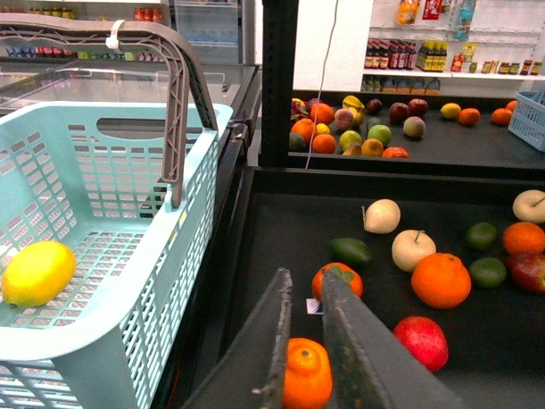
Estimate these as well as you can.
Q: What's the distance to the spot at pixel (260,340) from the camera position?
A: 7.2 cm
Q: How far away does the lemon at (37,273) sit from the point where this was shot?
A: 37.4 cm
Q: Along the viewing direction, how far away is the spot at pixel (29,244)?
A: 44.2 cm
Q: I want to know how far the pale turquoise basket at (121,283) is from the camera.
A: 19.5 cm
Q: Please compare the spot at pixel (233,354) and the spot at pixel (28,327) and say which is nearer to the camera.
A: the spot at pixel (233,354)
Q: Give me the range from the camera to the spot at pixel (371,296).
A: 66.0 cm
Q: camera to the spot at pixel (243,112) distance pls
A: 106.8 cm
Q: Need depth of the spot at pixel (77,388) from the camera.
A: 20.3 cm
